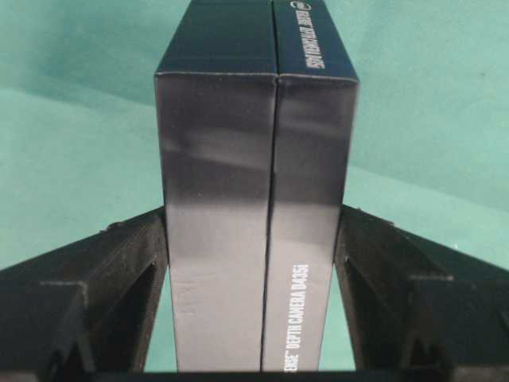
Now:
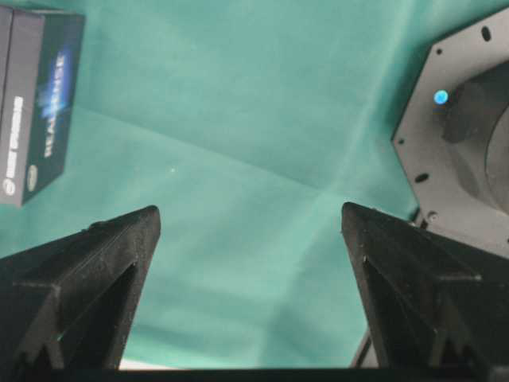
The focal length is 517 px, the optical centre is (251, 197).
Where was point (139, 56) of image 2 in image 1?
[427, 75]
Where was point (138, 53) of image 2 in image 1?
[426, 71]
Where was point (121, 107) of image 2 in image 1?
[388, 154]
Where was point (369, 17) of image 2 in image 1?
out of view
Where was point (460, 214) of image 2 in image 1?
out of view
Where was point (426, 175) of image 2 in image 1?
out of view
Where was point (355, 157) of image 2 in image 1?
out of view
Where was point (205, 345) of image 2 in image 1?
out of view
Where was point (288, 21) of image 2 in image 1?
out of view
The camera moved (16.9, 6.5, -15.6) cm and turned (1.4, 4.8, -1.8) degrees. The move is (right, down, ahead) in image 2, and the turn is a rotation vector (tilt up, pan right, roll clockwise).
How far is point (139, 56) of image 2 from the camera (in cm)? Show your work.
In image 1: (427, 75)
Lens distortion: small
Without the rotation = (427, 75) rotated by (-1.4, -4.8, 1.8) degrees = (383, 96)
Parallax in x = 383 - 139 = 244 px
Pixels from centre = 383 - 251 = 132 px
Depth = (focal length * move right - pixels from centre * move ahead) / parallax = (517 * 16.9 - 132 * (-15.6)) / 244 = (8737.3 - (-2059.2)) / 244 = 10796.5 / 244 = 44.2 cm
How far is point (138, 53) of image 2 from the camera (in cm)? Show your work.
In image 1: (426, 71)
Lens distortion: small
Without the rotation = (426, 71) rotated by (-1.4, -4.8, 1.8) degrees = (382, 92)
Parallax in x = 382 - 138 = 244 px
Pixels from centre = 382 - 251 = 131 px
Depth = (focal length * move right - pixels from centre * move ahead) / parallax = (517 * 16.9 - 131 * (-15.6)) / 244 = (8737.3 - (-2043.6)) / 244 = 10780.9 / 244 = 44.2 cm
